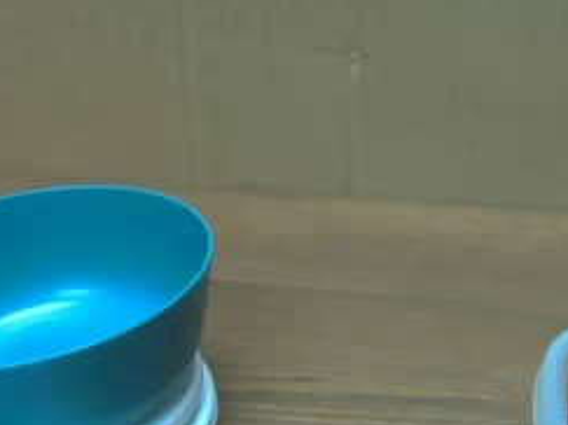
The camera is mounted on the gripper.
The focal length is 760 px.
Q: what is distance of the bowl at (22,311) to the camera
A rough figure will do. Use a full sentence.
A: Seen from the camera, the bowl at (22,311) lies at a depth of 41 cm.
Q: Camera distance of the spot at pixel (157,155)? A rough figure will do. Use a full sentence.
A: The distance from the camera to the spot at pixel (157,155) is 70 cm.
Q: Estimate the true distance between the spot at pixel (412,230) and the bowl at (22,311). A rough figure will do. Use a full sentence.
A: The vector from the spot at pixel (412,230) to the bowl at (22,311) has a length of 30 cm.
Q: Please estimate how far the spot at pixel (557,134) lies from the spot at pixel (291,342). A rough figure will do. Use a full sentence.
A: The Euclidean distance from the spot at pixel (557,134) to the spot at pixel (291,342) measures 28 cm.
Q: In three-dimensional space, how far apart are the spot at pixel (157,155) and the spot at pixel (440,122)? A rough figure will do. Use a full sentence.
A: Measured point to point, the spot at pixel (157,155) and the spot at pixel (440,122) are 26 cm apart.
Q: Roughly how much farther back than the spot at pixel (291,342) is the spot at pixel (262,103)? A rough figure will do. Use a full sentence.
A: The additional distance from the camera to the spot at pixel (262,103), beyond the spot at pixel (291,342), is 19 cm.
